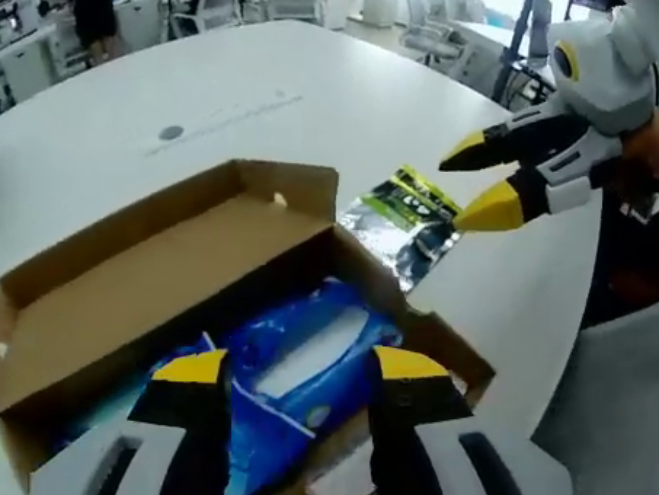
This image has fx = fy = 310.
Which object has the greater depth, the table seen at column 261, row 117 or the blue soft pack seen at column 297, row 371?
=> table
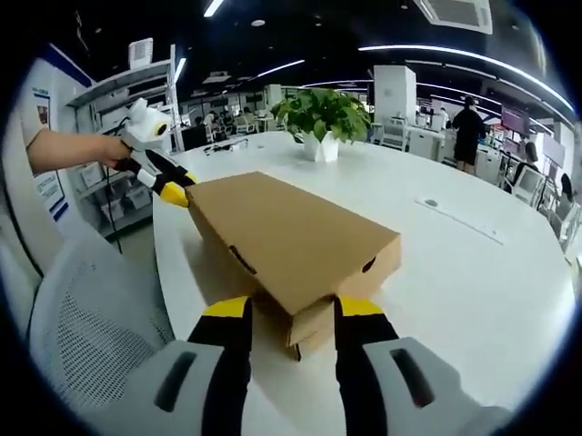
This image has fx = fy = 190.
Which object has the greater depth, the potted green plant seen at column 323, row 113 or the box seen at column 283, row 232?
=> potted green plant
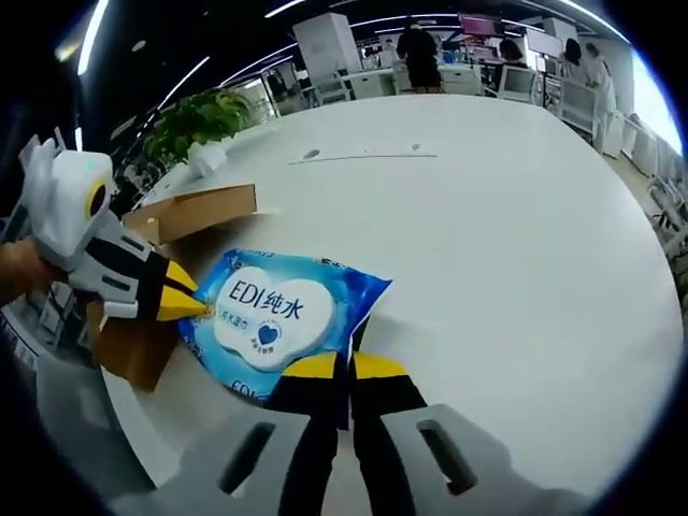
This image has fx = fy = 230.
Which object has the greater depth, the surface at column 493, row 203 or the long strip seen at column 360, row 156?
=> long strip seen at column 360, row 156
